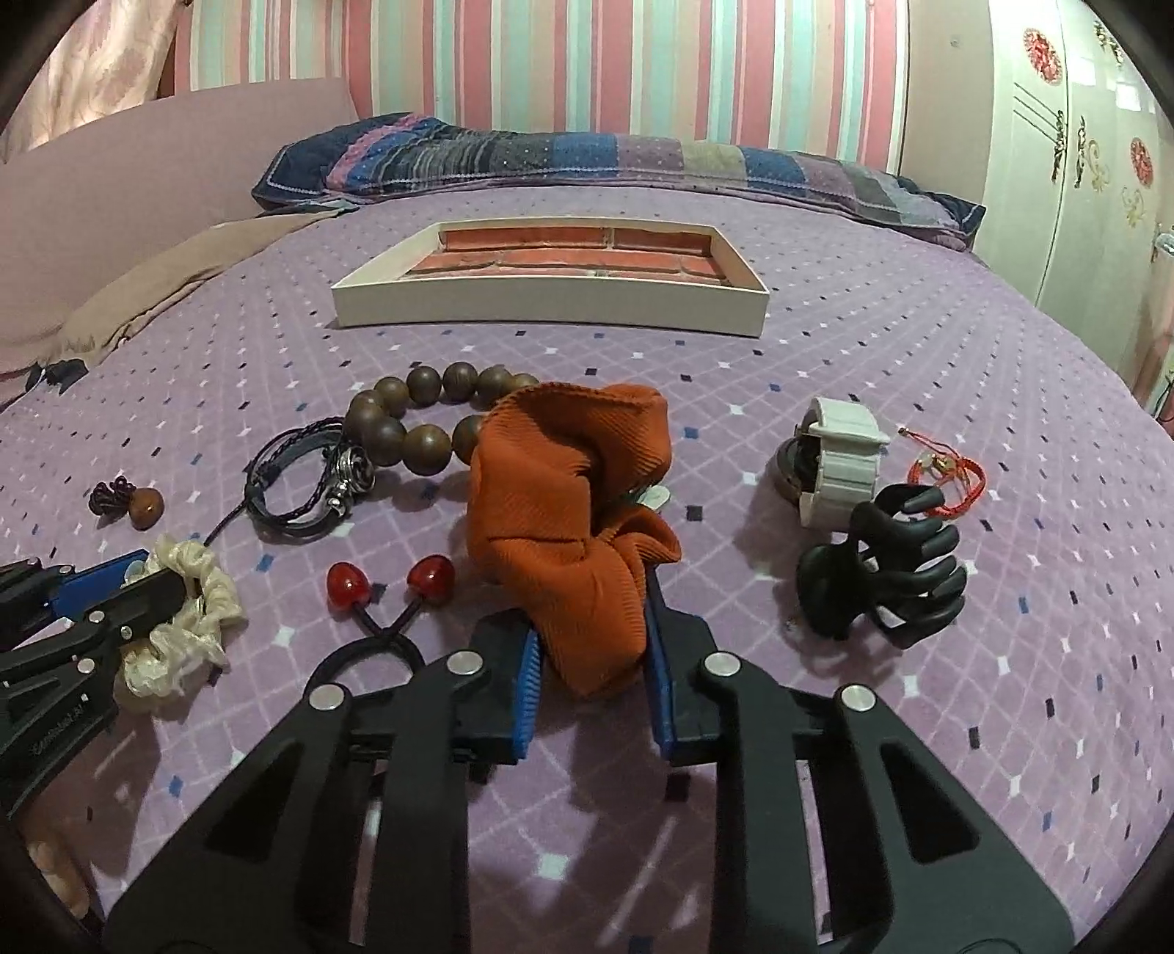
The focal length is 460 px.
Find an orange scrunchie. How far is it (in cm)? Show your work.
Pixel: (565, 507)
Opposite edges: (558, 382), (588, 697)
Apparent size = sqrt((588 - 558)^2 + (697 - 382)^2) = 316 px
Real size: about 7.0 cm
Depth = focal length * real size / apparent size = 460 * 7.0 / 316 = 10.2 cm
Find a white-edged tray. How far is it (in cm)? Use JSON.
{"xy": [543, 305], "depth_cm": 29.8}
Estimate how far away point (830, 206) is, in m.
0.922
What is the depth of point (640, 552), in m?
0.102
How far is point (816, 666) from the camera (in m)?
0.119
